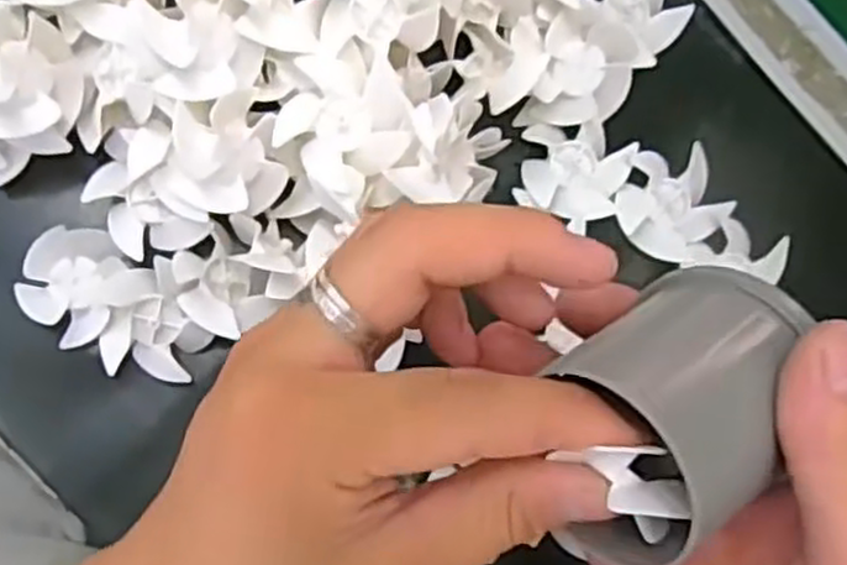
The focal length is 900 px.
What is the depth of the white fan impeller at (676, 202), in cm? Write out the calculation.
Edges: (693, 145), (693, 263)
True span ≈ 4.4 cm
Apparent span = 263 - 145 = 118 px
Distance = focal length · true span / apparent span = 900 · 4.4 / 118 = 33.6 cm
